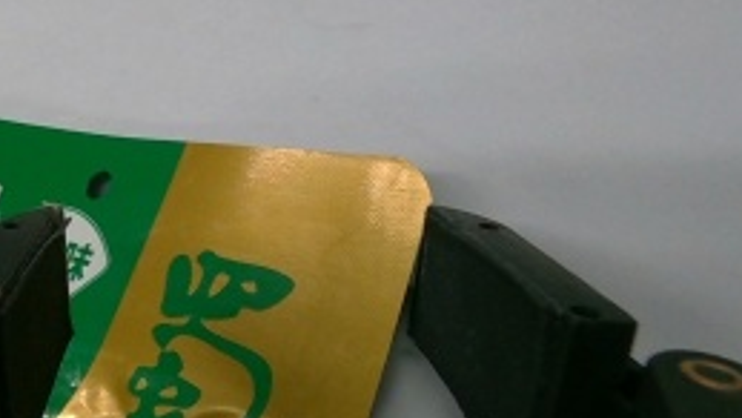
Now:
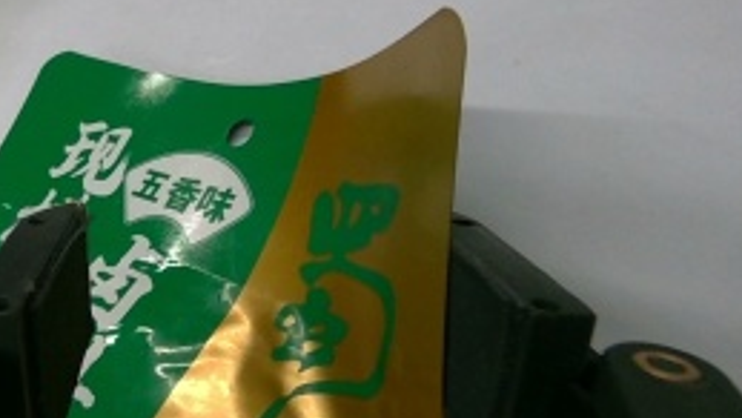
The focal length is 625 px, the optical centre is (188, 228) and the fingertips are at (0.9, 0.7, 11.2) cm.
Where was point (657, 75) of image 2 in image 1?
[425, 100]
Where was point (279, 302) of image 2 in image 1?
[132, 364]
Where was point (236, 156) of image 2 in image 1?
[94, 210]
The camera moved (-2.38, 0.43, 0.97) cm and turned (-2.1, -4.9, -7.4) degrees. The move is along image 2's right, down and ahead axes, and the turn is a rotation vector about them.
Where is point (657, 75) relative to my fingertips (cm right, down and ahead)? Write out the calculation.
Match in image 1: (425, 100)
Lens distortion: small
Corrected for the turn = (425, 100) rotated by (2.1, 4.9, 7.4) degrees = (507, 107)
Disparity in x = 507 - 657 = -150 px
Pixels from centre = 507 - 188 = 319 px
Depth = (focal length × move right - pixels from centre × move ahead) / disparity = (625 × (-2.38) - 319 × 0.97) / (-150) = (-1487.5 - 309.43) / (-150) = -1796.93 / (-150) = 12.0 cm
Right of the camera = (x - centre x) × depth / focal length = (657 - 188) × 12.0 / 625 = 9.0 cm
Down from the camera = (y - centre y) × depth / focal length = (75 - 228) × 12.0 / 625 = -2.9 cm
From the fingertips = (right, down, depth) - fingertips = (9.0, -2.9, 12.0) - (0.9, 0.7, 11.2) = (8.1, -3.6, 0.8) cm
Between the fingers? no
